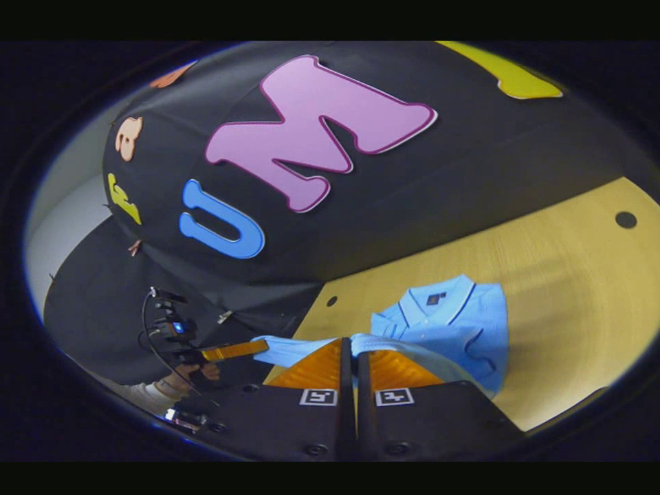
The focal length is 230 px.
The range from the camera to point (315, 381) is 0.086 m.
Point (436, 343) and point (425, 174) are 0.376 m apart.
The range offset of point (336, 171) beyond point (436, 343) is 0.125 m.
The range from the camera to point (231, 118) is 0.375 m.
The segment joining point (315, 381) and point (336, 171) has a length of 0.444 m.
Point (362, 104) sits 0.316 m from the camera.
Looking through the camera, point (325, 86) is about 0.301 m away.
